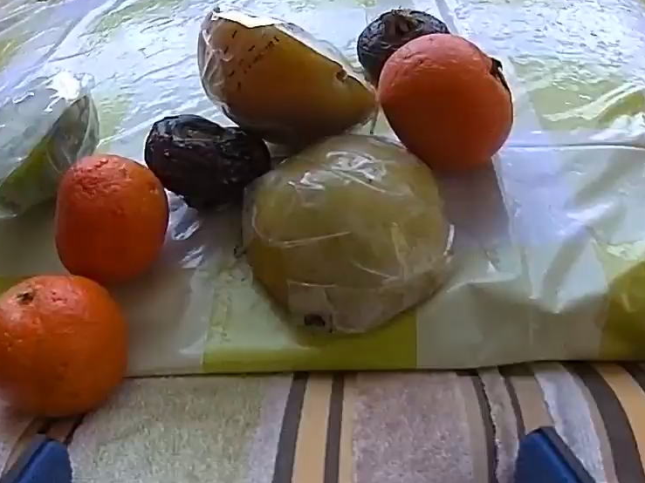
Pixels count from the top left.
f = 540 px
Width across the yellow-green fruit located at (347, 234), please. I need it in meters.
0.05 meters.

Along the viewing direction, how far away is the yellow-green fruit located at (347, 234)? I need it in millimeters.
130 millimeters.

